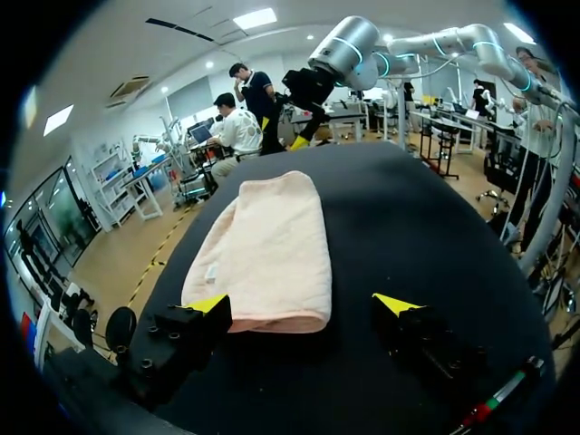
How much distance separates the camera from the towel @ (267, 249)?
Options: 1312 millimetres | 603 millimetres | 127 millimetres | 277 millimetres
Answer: 277 millimetres
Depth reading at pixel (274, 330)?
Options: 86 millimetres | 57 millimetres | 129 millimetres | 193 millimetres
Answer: 193 millimetres
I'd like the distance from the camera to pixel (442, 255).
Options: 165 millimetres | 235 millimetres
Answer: 235 millimetres
